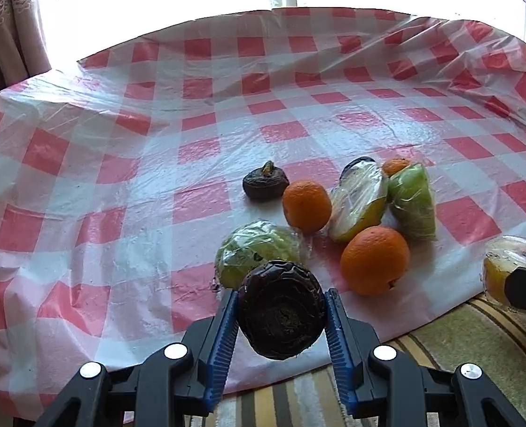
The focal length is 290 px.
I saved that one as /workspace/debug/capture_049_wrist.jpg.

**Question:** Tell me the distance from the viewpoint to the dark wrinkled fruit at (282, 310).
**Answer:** 4.1 in.

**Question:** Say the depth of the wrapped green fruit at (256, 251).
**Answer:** 6.8 in.

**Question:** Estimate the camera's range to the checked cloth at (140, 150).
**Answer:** 15.3 in.

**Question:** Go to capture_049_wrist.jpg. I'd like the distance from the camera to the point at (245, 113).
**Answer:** 17.5 in.

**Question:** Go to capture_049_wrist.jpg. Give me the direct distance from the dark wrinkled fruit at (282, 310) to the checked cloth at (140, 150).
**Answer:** 14.3 in.

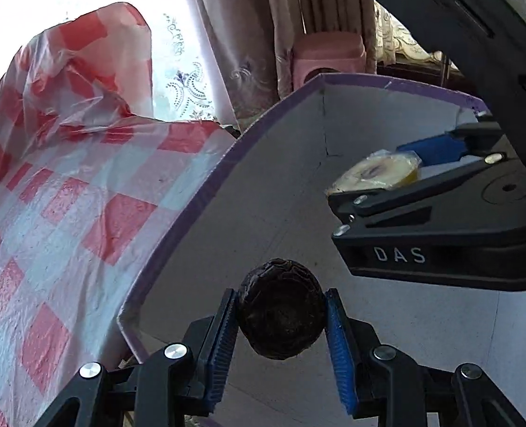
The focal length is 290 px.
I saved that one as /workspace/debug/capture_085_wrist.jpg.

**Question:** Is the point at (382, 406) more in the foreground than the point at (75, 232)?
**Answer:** Yes.

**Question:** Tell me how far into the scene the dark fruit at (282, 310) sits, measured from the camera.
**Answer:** 4.1 in.

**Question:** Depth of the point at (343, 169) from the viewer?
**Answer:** 13.3 in.

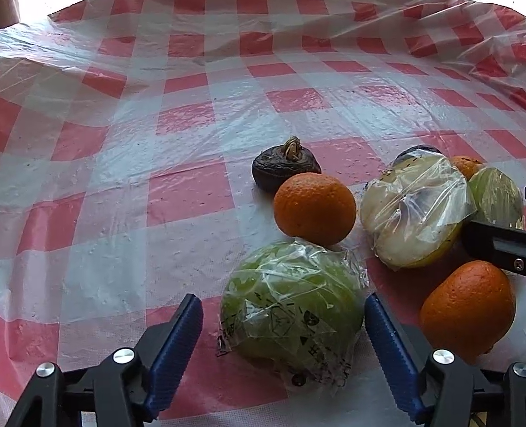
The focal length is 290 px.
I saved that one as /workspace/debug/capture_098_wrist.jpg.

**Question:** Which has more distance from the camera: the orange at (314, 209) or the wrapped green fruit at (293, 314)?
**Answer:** The orange.

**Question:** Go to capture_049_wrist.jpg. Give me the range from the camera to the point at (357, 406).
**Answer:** 2.4 in.

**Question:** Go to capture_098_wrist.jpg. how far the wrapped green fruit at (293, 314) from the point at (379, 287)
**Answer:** 2.5 in.

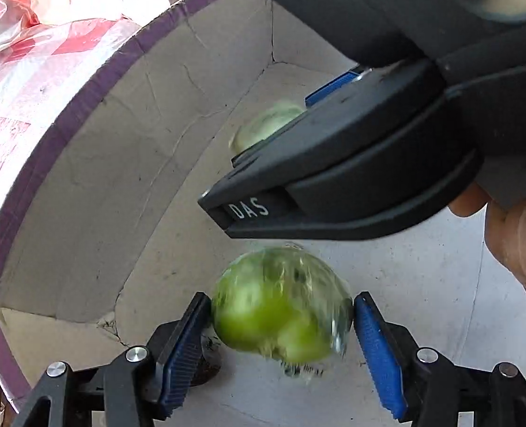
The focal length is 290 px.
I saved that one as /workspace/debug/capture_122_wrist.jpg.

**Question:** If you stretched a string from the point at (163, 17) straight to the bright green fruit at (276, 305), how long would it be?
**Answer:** 6.5 in.

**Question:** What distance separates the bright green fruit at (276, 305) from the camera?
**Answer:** 3.5 in.

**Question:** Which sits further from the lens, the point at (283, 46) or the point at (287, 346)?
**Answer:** The point at (283, 46).

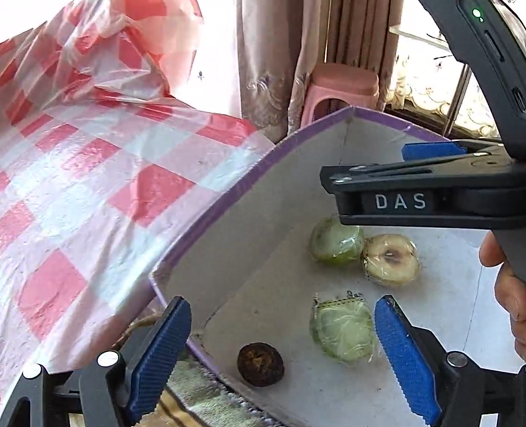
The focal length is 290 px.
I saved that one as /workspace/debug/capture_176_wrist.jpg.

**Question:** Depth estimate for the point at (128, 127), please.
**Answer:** 11.6 in.

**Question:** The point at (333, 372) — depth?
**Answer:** 8.6 in.

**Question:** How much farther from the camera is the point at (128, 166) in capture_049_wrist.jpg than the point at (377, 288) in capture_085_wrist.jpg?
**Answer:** 4.9 in.

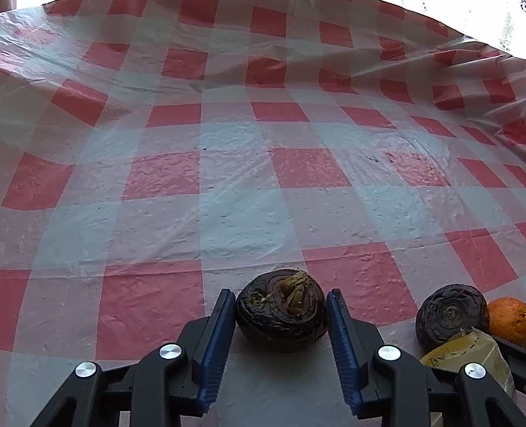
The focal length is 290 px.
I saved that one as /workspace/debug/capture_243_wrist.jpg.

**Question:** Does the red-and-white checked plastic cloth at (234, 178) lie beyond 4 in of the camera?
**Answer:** Yes.

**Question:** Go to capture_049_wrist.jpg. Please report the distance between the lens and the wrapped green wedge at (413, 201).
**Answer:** 6.9 in.

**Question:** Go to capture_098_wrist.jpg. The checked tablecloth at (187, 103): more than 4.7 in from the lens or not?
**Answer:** Yes.

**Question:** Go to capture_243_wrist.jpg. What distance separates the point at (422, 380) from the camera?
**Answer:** 2.3 in.

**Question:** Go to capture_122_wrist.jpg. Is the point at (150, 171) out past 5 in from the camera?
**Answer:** Yes.

